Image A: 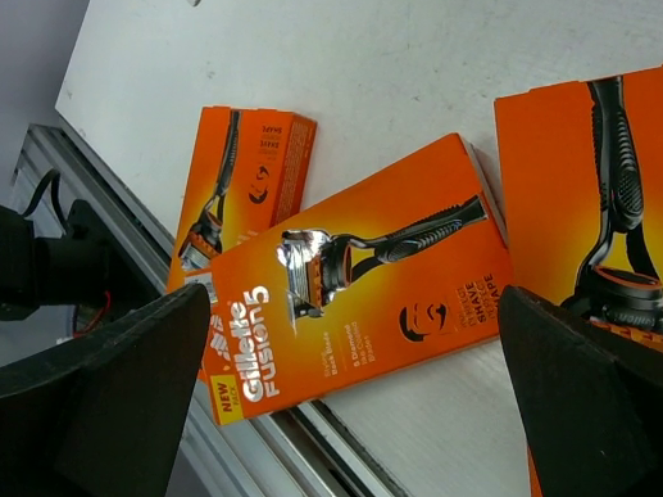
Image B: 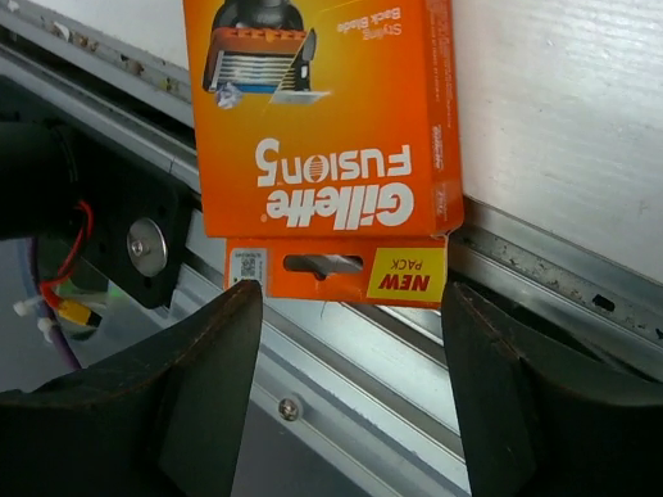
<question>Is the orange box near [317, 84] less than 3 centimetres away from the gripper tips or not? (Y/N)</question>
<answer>N.</answer>
